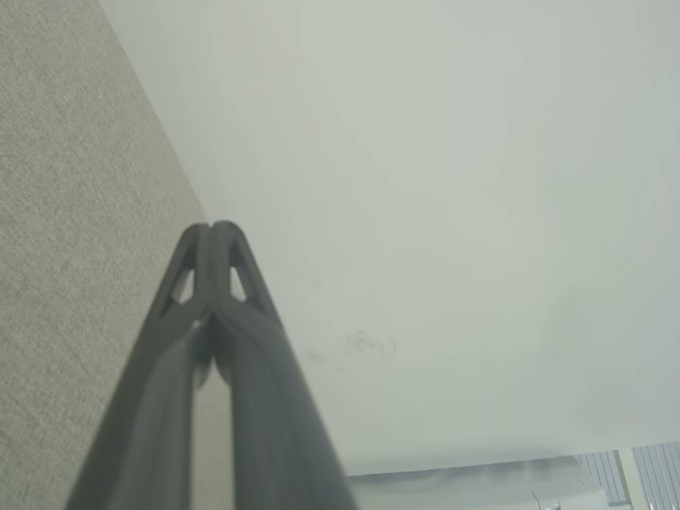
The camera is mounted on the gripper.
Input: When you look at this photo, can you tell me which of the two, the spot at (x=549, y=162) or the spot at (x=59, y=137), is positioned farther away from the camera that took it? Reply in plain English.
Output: The spot at (x=549, y=162), it's more distant.
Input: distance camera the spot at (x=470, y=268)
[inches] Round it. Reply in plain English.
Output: 34 inches, roughly.
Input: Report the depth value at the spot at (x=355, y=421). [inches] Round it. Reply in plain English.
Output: The spot at (x=355, y=421) sits about 45 inches away.
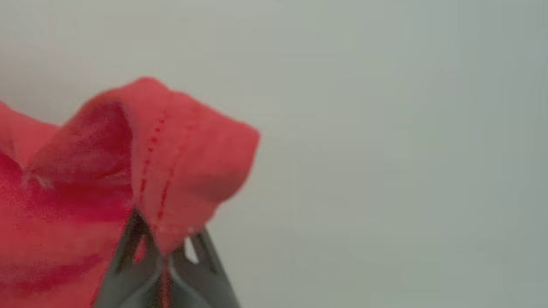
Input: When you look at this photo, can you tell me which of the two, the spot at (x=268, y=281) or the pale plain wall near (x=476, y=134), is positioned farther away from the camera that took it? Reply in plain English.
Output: The spot at (x=268, y=281), it's more distant.
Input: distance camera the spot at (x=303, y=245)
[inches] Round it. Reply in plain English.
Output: 12 inches, roughly.
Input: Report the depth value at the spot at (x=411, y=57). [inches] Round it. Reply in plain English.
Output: The spot at (x=411, y=57) sits about 10 inches away.
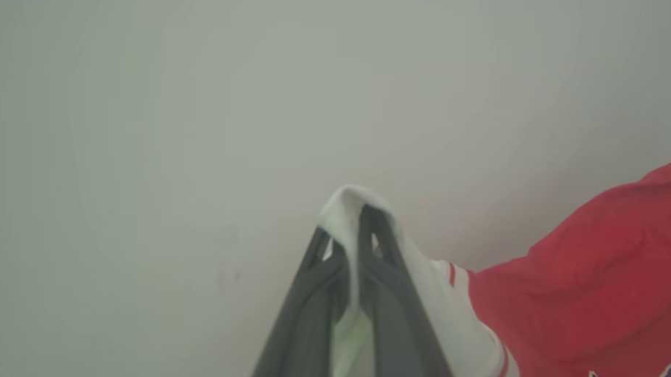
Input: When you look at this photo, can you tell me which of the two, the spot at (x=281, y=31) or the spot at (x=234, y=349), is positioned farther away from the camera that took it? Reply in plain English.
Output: The spot at (x=234, y=349), it's more distant.
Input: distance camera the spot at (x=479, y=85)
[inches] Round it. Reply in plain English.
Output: 11 inches, roughly.
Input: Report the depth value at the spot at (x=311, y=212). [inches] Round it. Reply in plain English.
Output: The spot at (x=311, y=212) sits about 12 inches away.
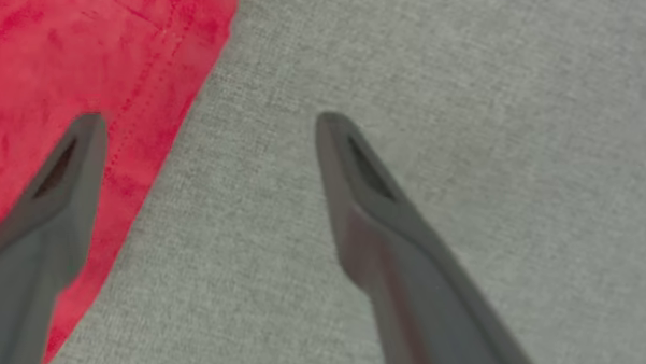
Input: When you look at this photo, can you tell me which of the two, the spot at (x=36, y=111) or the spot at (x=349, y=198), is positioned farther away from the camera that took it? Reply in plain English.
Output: The spot at (x=36, y=111), it's more distant.
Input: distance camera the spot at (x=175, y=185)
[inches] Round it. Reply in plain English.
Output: 6 inches, roughly.
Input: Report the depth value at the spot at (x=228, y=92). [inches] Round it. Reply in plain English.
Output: The spot at (x=228, y=92) sits about 6 inches away.
